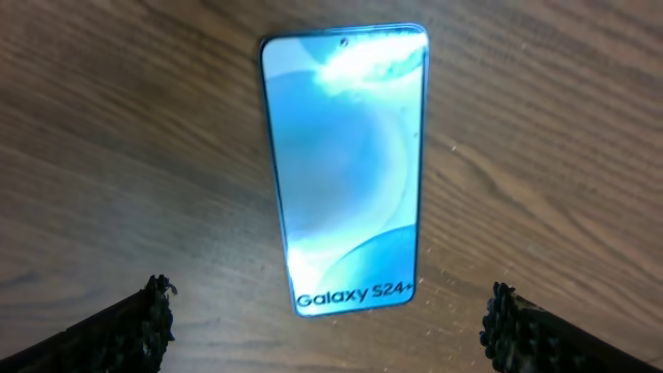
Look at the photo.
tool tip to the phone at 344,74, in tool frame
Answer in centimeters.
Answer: 0.6 cm right, 5.1 cm up and 8.6 cm forward
